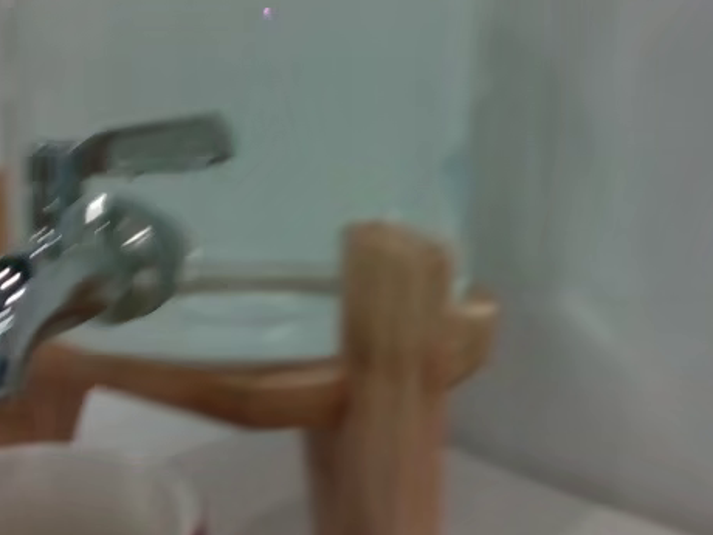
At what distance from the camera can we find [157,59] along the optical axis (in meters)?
0.238

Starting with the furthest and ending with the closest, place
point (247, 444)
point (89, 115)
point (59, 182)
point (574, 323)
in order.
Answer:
point (247, 444), point (574, 323), point (89, 115), point (59, 182)

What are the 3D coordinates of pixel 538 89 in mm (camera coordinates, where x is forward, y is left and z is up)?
(394, -76, 75)

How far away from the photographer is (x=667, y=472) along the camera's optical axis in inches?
15.56

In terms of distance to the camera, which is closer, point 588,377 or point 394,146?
point 394,146

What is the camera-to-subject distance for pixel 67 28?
24.4 cm

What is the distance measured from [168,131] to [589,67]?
22.7 centimetres

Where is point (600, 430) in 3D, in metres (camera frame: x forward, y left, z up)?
(0.411, -0.105, -0.070)

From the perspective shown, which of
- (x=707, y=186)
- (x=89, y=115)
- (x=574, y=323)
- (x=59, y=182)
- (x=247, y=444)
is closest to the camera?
(x=59, y=182)

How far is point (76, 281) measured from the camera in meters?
0.224

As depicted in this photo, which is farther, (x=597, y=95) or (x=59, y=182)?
(x=597, y=95)

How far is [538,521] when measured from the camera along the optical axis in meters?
0.392

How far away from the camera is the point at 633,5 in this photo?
0.361 metres

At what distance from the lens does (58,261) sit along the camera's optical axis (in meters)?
0.221

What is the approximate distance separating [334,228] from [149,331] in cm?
6.0

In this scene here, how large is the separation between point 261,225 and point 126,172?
54 millimetres

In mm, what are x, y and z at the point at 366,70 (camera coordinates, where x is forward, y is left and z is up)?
(248, -3, 53)

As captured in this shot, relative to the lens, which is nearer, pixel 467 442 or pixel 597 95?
pixel 597 95

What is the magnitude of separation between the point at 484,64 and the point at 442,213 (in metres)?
0.157

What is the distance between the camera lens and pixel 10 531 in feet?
0.787

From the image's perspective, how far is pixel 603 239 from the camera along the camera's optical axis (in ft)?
1.282

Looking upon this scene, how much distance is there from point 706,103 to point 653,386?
117 millimetres

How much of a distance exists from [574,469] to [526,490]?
0.024 metres
